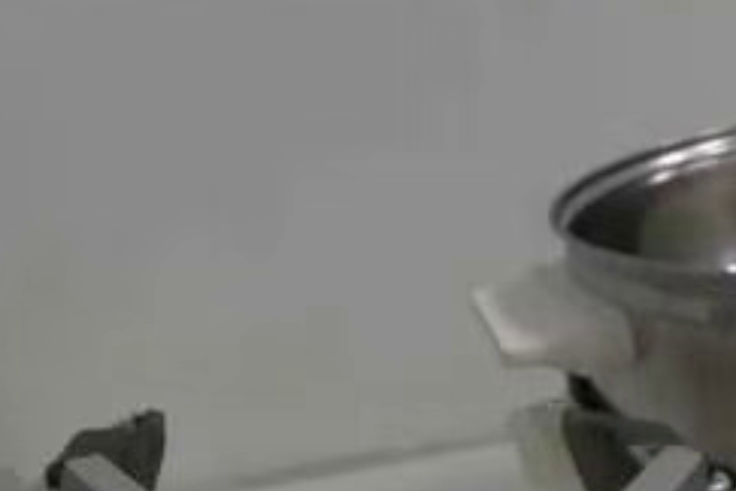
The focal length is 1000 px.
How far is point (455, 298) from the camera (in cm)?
70.3
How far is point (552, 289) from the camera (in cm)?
38.0
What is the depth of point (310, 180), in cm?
68.7
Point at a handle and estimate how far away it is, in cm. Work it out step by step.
Location: (552, 325)
Endpoints: (493, 344), (608, 306)
Apparent span = √((608 − 493)² + (344 − 306)²) = 121 px
Actual span ≈ 4.2 cm
Distance from the camera = focal length × actual span ÷ apparent span = 1000 × 4.2 ÷ 121 = 34.7 cm
